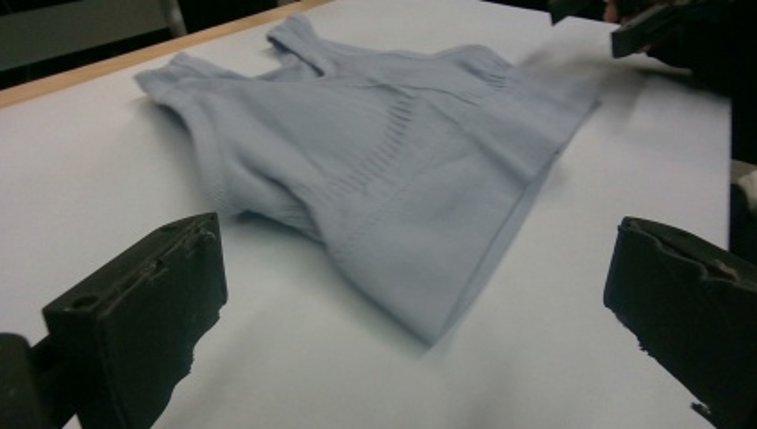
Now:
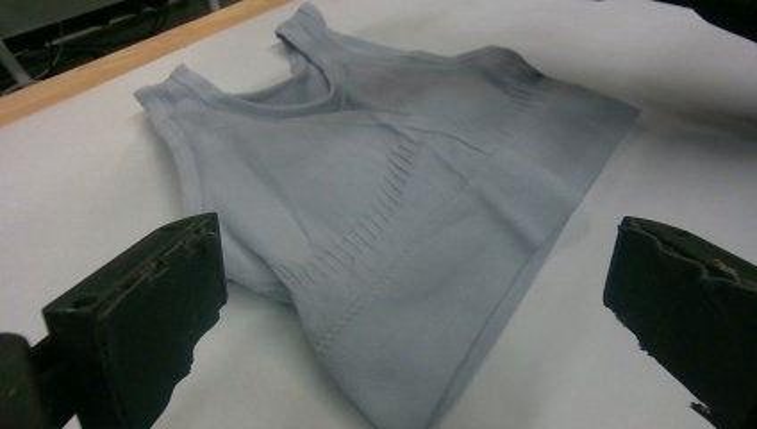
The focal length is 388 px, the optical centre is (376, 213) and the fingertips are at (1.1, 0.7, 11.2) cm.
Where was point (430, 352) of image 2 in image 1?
[444, 262]
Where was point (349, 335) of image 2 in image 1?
[369, 241]
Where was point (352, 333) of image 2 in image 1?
[372, 239]
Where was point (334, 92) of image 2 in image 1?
[327, 74]
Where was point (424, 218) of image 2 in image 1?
[426, 155]
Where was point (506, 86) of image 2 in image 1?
[482, 73]
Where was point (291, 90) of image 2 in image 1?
[287, 76]
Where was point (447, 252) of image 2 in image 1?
[450, 183]
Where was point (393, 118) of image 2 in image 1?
[390, 80]
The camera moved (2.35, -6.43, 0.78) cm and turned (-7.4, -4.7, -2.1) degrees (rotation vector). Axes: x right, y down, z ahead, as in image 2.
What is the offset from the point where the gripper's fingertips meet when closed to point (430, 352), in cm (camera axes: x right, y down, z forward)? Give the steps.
Same point in image 1: (444, 262)
Lens distortion: small
With the camera's turn undone = (444, 262) rotated by (7.4, 4.7, 2.1) degrees = (476, 215)
Disparity in y = 215 - 352 = -137 px
Pixels from centre = 215 - 213 = 2 px
Depth = (focal length * move down - pixels from centre * move ahead) / disparity = (388 * (-6.43) - 2 * 0.78) / (-137) = (-2494.84 - 1.56) / (-137) = -2496.4 / (-137) = 18.2 cm
Right of the camera = (x - centre x) * depth / focal length = (430 - 376) * 18.2 / 388 = 2.5 cm
Down from the camera = (y - centre y) * depth / focal length = (352 - 213) * 18.2 / 388 = 6.5 cm
Offset = (right, down, depth) - fingertips = (2.5, 6.5, 18.2) - (1.1, 0.7, 11.2) = (1.4, 5.8, 7.0) cm
Between the fingers? no
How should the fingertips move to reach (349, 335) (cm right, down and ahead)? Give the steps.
Same point in image 1: (369, 241)
Lens distortion: small
With the camera's turn undone = (369, 241) rotated by (7.4, 4.7, 2.1) degrees = (401, 191)
Disparity in y = 191 - 335 = -144 px
Pixels from centre = 191 - 213 = -22 px
Depth = (focal length * move down - pixels from centre * move ahead) / disparity = (388 * (-6.43) - (-22) * 0.78) / (-144) = (-2494.84 - (-17.16)) / (-144) = -2477.68 / (-144) = 17.2 cm
Right of the camera = (x - centre x) * depth / focal length = (349 - 376) * 17.2 / 388 = -1.2 cm
Down from the camera = (y - centre y) * depth / focal length = (335 - 213) * 17.2 / 388 = 5.4 cm
Offset = (right, down, depth) - fingertips = (-1.2, 5.4, 17.2) - (1.1, 0.7, 11.2) = (-2.3, 4.7, 6.0) cm
Between the fingers? no
